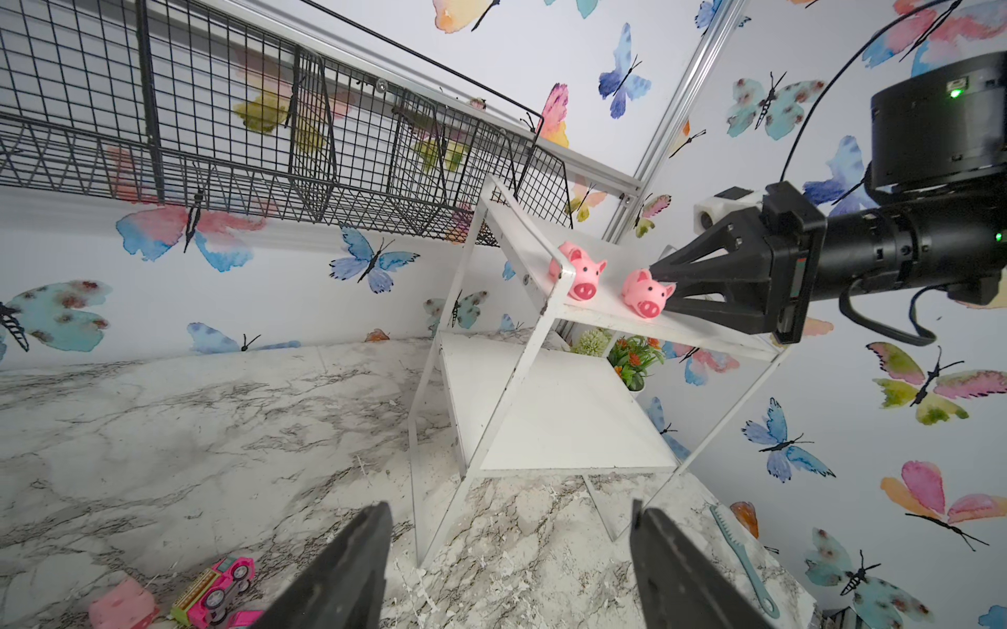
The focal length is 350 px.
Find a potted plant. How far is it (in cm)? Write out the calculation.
Pixel: (634, 352)
Edges: (615, 343), (648, 368)
Size in pixels = √((648 − 615)² + (368 − 343)²) = 41 px
Actual size ≈ 7.7 cm
Depth = focal length × actual size ÷ size in pixels = 350 × 7.7 ÷ 41 = 65.7 cm
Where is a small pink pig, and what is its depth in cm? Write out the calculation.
Pixel: (645, 295)
Edges: (625, 282), (664, 304)
Size in pixels = √((664 − 625)² + (304 − 282)²) = 45 px
Actual size ≈ 3.2 cm
Depth = focal length × actual size ÷ size in pixels = 350 × 3.2 ÷ 45 = 24.9 cm
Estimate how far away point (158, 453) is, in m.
0.374
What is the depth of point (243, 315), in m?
0.494
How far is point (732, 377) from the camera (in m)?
0.716
